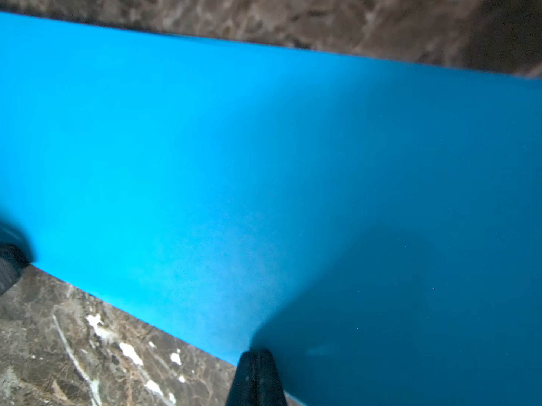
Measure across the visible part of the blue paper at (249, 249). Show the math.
Physical span ≈ 10.1 cm
Endpoints: (235, 363), (276, 47)
Span in the image = √((276 − 235)² + (363 − 47)²) = 319 px
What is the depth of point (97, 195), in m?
0.10
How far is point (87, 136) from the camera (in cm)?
9.4
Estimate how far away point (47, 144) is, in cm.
10.1
